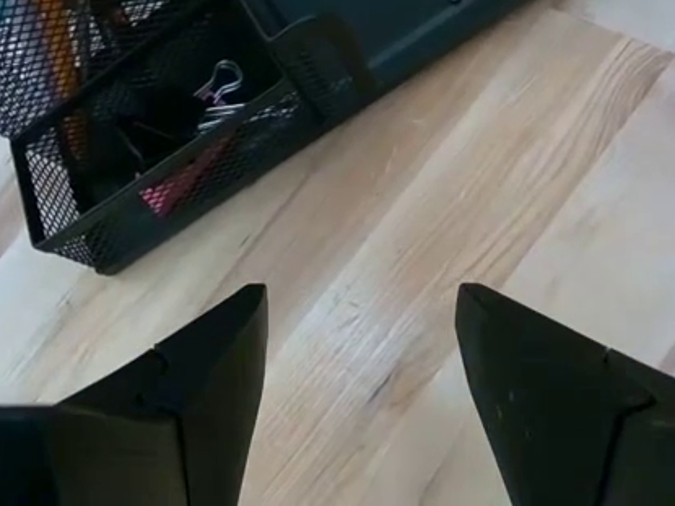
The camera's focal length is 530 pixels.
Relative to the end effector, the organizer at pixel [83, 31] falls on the left.
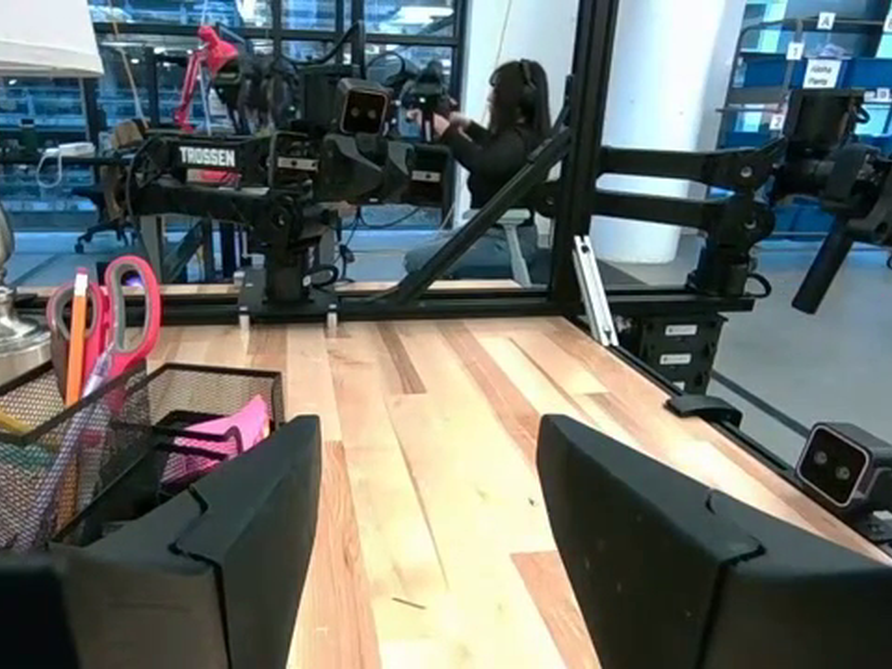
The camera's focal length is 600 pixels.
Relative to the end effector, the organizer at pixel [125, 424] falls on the left.
